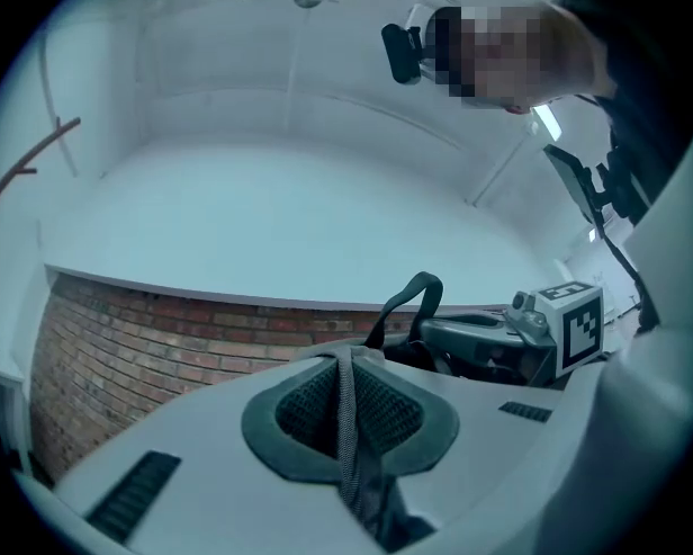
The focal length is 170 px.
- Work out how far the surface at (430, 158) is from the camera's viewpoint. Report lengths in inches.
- Roughly 65.5 in
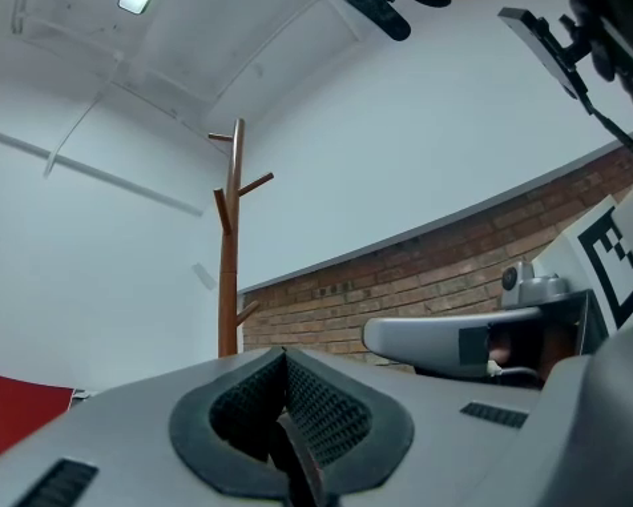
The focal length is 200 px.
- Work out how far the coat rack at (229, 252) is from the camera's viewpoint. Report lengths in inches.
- Roughly 14.0 in
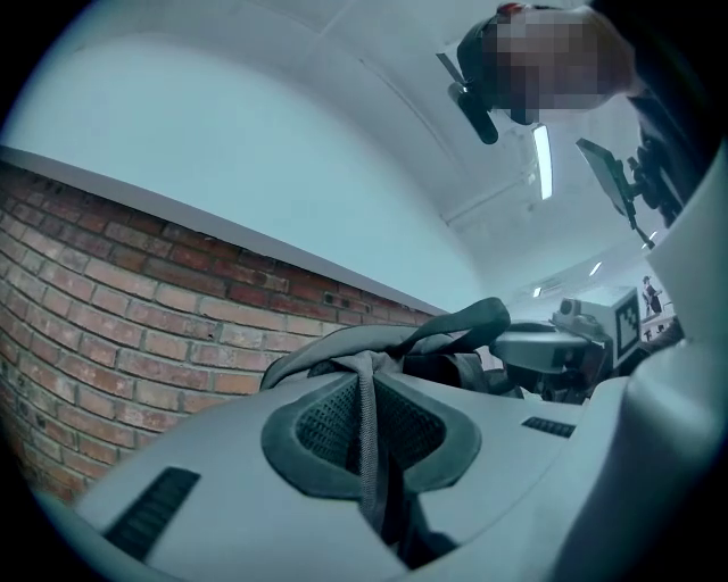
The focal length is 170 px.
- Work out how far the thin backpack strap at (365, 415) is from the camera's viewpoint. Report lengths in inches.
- Roughly 3.7 in
